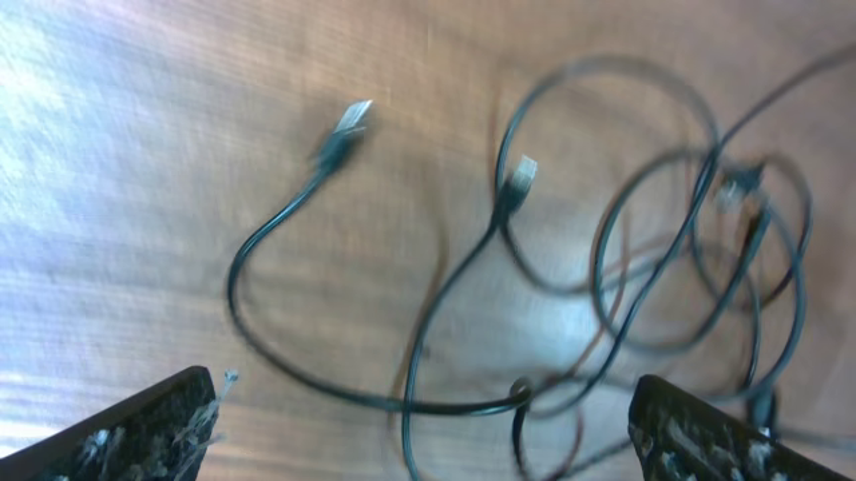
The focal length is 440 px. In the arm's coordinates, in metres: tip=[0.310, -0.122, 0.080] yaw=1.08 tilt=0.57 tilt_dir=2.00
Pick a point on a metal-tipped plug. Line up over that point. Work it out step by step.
Metal-tipped plug: at (345, 135)
Going straight down, the gripper lands at: (344, 318)
Gap right in the image ≈ -0.001 m
Gap up in the image ≈ 0.076 m
Image right, in the arm's axes = (cos(yaw), sin(yaw)) = (cos(1.08), sin(1.08)) = (0.471, 0.882)
Image up, in the arm's axes = (-sin(yaw), cos(yaw)) = (-0.882, 0.471)
Move = gap right × image right + gap up × image up = -0.001 × (0.471, 0.882) + 0.076 × (-0.882, 0.471) = (-0.068, 0.035) m
New position = tip + move = (0.310, -0.122) + (-0.068, 0.035) = (0.242, -0.087) m
Distance to move = √((-0.068)² + 0.035²) = 0.076 m
Lined up before moving (within 0.02 m)? 0.076 ≥ 0.02, so no
